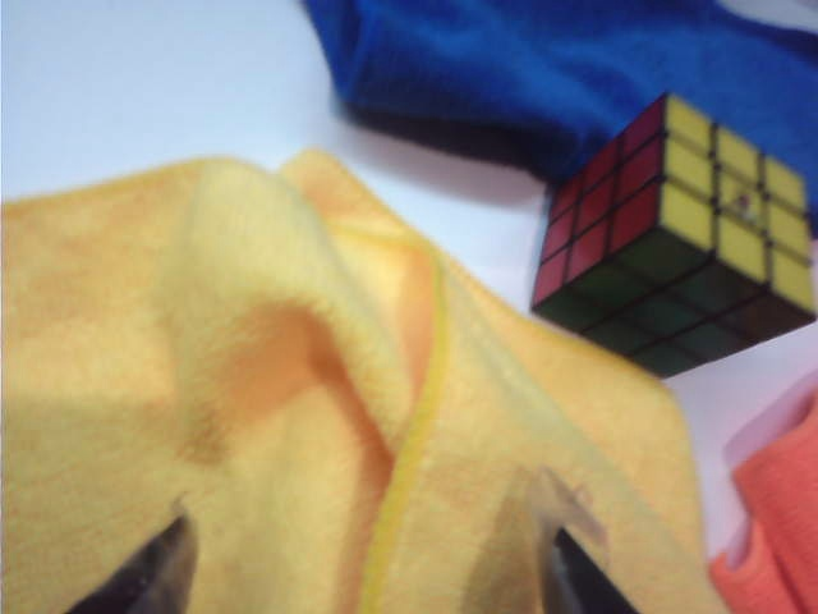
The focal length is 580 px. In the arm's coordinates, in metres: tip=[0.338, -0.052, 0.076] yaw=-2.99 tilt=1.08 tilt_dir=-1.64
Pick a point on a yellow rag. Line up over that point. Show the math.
Yellow rag: at (237, 342)
Where the gripper would land: (363, 541)
Offset right in the picture ≈ -0.025 m
Offset up in the picture ≈ 0.036 m
Picture right, in the arm's axes = (cos(yaw), sin(yaw)) = (cos(-2.99), sin(-2.99)) = (-0.989, -0.151)
Picture up, in the arm's axes = (-sin(yaw), cos(yaw)) = (0.151, -0.989)
Move = offset right · picture right + offset up · picture up = -0.025 · (-0.989, -0.151) + 0.036 · (0.151, -0.989) = (0.030, -0.032) m
New position = tip + move = (0.338, -0.052) + (0.030, -0.032) = (0.368, -0.084) m
Length of the move = √(0.030² + (-0.032)²) = 0.044 m
Already lined up (within 0.02 m)? 0.044 ≥ 0.02, so no
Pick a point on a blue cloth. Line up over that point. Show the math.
Blue cloth: at (557, 70)
Where the gripper would land: (363, 541)
Offset right in the picture ≈ 0.079 m
Offset up in the picture ≈ 0.190 m
Picture right, in the arm's axes = (cos(yaw), sin(yaw)) = (cos(-2.99), sin(-2.99)) = (-0.989, -0.151)
Picture up, in the arm's axes = (-sin(yaw), cos(yaw)) = (0.151, -0.989)
Move = offset right · picture right + offset up · picture up = 0.079 · (-0.989, -0.151) + 0.190 · (0.151, -0.989) = (-0.049, -0.200) m
New position = tip + move = (0.338, -0.052) + (-0.049, -0.200) = (0.289, -0.252) m
Length of the move = √((-0.049)² + (-0.200)²) = 0.206 m
Already lined up (within 0.02 m)? 0.206 ≥ 0.02, so no
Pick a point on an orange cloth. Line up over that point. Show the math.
Orange cloth: at (773, 581)
Where the gripper would land: (363, 541)
Offset right in the picture ≈ 0.142 m
Offset up in the picture ≈ 0.004 m
Picture right, in the arm's axes = (cos(yaw), sin(yaw)) = (cos(-2.99), sin(-2.99)) = (-0.989, -0.151)
Picture up, in the arm's axes = (-sin(yaw), cos(yaw)) = (0.151, -0.989)
Move = offset right · picture right + offset up · picture up = 0.142 · (-0.989, -0.151) + 0.004 · (0.151, -0.989) = (-0.140, -0.025) m
New position = tip + move = (0.338, -0.052) + (-0.140, -0.025) = (0.198, -0.077) m
Length of the move = √((-0.140)² + (-0.025)²) = 0.142 m
Already lined up (within 0.02 m)? 0.142 ≥ 0.02, so no
